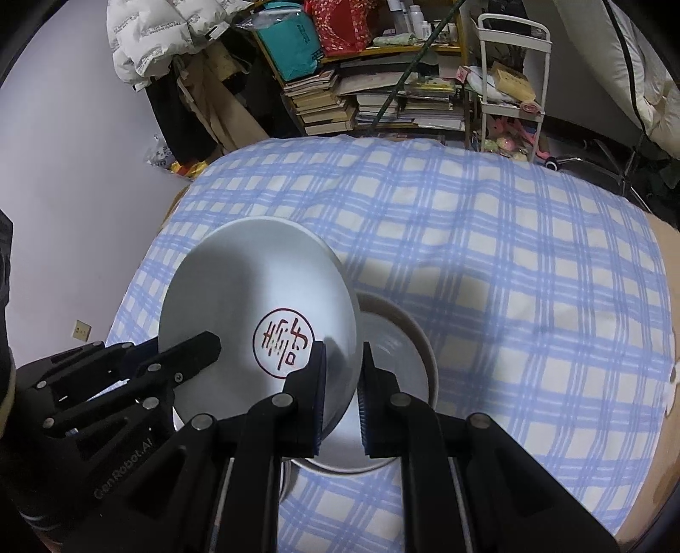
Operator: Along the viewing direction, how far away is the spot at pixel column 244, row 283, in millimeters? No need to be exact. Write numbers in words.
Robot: One hundred forty-four millimetres.
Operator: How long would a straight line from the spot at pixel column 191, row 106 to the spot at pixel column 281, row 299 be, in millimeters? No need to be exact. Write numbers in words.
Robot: One thousand fifty-nine millimetres.
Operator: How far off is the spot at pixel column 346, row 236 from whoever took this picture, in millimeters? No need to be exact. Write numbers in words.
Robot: Two hundred eighty-eight millimetres.
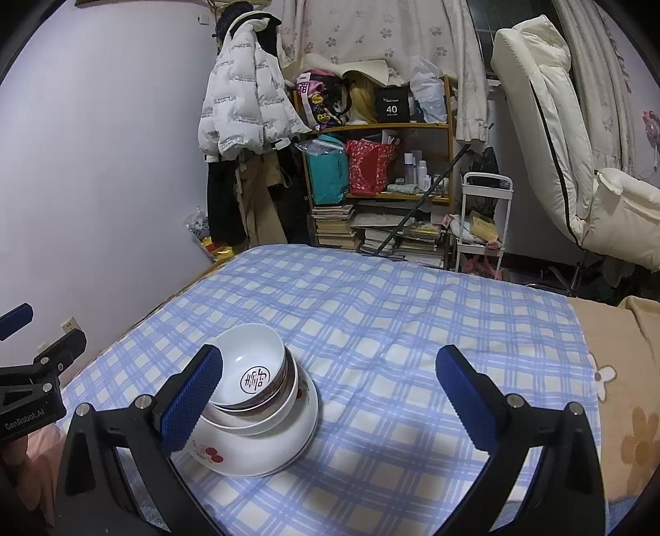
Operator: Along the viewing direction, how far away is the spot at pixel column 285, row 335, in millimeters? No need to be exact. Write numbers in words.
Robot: Four hundred ten millimetres.
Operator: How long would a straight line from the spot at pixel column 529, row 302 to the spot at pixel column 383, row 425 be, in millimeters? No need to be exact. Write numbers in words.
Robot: Three hundred seventy-eight millimetres.
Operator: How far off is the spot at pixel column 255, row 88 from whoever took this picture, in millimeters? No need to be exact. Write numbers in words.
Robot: Eight hundred twenty-nine millimetres.
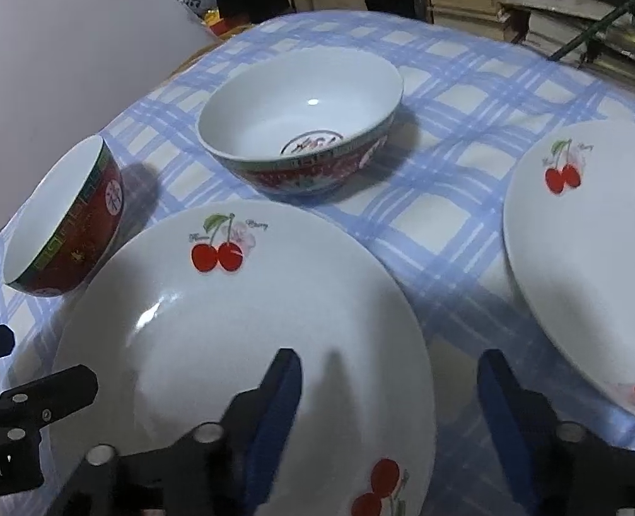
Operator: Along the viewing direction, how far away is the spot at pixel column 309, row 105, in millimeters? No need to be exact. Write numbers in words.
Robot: Two hundred forty-one millimetres.
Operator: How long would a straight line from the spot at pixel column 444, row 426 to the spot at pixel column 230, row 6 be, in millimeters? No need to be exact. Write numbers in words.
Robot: One thousand sixty-nine millimetres.
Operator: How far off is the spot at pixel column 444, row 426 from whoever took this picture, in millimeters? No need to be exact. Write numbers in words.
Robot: One hundred thirty-four millimetres.
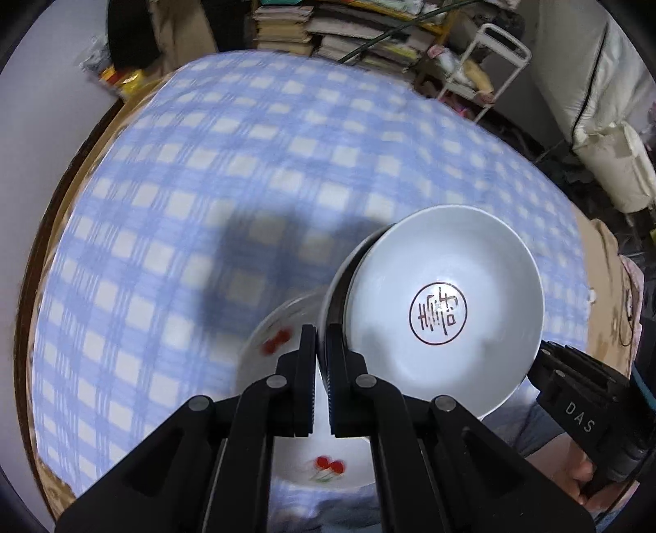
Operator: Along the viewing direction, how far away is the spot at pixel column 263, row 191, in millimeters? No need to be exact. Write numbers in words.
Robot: Two hundred thirty-eight millimetres.
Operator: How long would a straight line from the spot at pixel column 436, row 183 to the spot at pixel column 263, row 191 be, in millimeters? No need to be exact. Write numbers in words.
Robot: Two hundred seven millimetres.
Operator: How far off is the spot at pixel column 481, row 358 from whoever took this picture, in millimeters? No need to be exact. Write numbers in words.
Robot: One hundred thirty-two millimetres.
